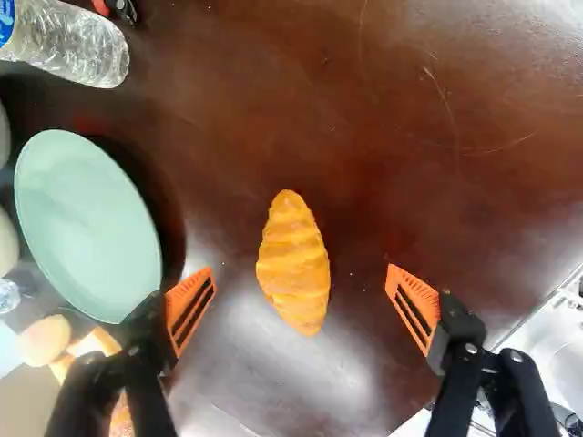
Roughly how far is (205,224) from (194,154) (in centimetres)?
7.2

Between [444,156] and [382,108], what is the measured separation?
5.9 cm

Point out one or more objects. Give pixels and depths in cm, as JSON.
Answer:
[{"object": "croissant", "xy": [293, 264], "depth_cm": 17.5}, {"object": "bottle", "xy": [74, 46], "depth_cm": 16.2}, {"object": "plate", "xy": [86, 223], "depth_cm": 27.1}]

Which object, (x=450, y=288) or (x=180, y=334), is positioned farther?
(x=450, y=288)

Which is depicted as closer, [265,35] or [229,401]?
[265,35]

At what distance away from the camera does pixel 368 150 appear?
0.571ft

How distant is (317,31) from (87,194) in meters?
0.305

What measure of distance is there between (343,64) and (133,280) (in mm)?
334

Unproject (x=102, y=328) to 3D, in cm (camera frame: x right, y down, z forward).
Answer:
(-30.3, 15.3, 32.4)

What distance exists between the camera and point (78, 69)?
17.5 centimetres

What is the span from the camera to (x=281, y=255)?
6.95 inches

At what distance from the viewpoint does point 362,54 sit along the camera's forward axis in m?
0.157

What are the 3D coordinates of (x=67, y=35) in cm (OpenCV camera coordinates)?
(-18.0, -14.9, 15.5)

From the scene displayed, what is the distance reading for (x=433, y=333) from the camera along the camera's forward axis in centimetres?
11.7

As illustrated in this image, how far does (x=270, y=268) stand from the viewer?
7.13 inches

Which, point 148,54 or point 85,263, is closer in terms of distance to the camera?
point 148,54

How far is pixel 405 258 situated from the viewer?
0.190 meters

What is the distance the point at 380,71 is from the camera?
15.7 centimetres
